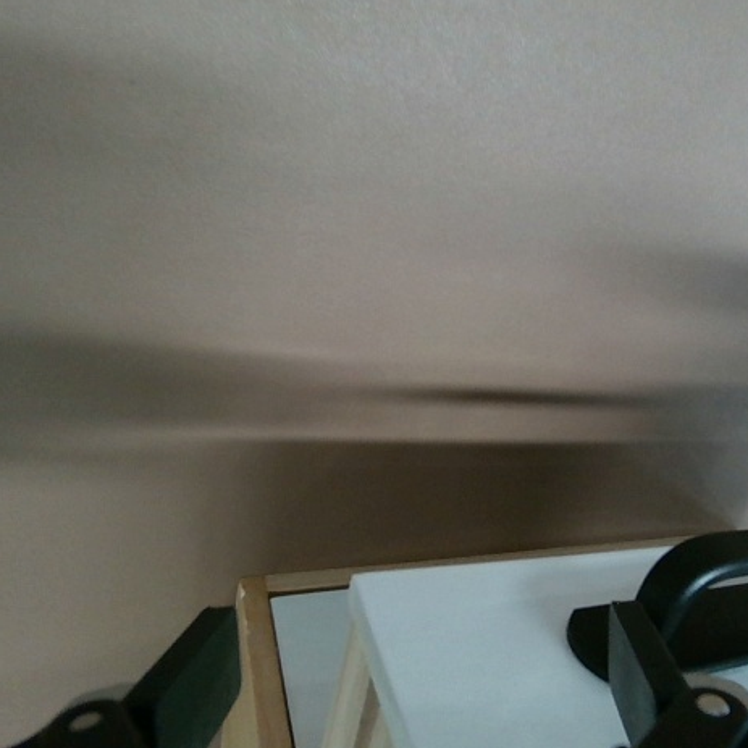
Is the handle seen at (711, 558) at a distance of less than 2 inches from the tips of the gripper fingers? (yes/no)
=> no
